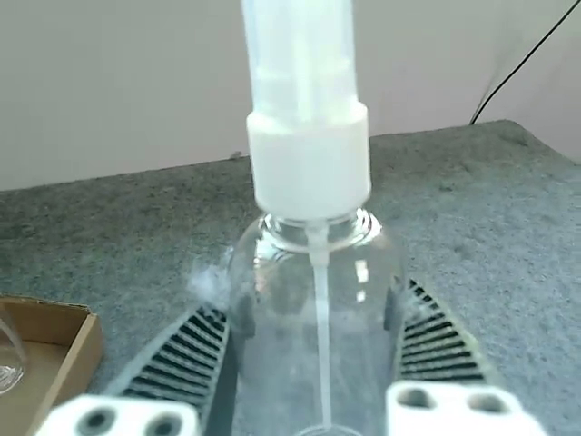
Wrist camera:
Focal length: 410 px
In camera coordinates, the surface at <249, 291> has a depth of 89 mm.
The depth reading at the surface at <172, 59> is 389 mm.
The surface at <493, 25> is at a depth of 537 mm.
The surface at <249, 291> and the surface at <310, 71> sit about 48 mm from each other.
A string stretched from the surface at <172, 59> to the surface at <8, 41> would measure 130 mm.
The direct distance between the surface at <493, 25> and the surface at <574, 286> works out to 364 mm.
